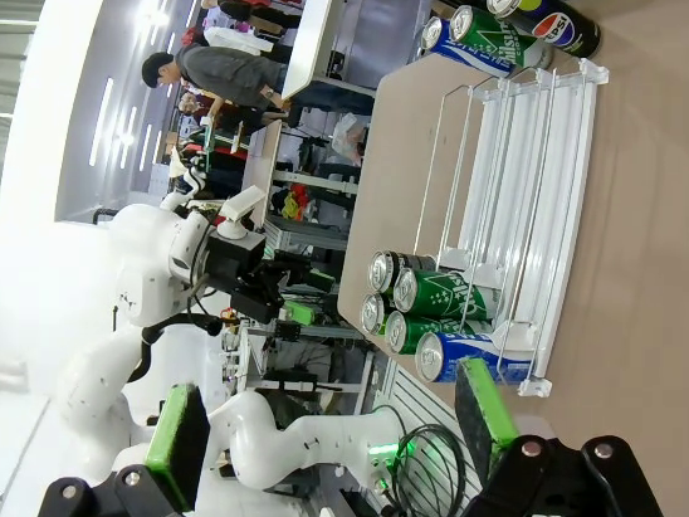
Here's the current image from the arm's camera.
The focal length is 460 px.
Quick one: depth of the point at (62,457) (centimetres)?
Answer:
286.7 cm.
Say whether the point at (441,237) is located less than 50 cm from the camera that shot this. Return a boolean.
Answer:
False
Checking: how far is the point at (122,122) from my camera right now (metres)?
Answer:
4.418 m.
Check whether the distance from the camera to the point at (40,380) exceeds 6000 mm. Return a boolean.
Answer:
False
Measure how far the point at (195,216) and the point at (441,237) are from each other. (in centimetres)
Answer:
38.4 cm.
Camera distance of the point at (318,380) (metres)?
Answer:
2.948 m.
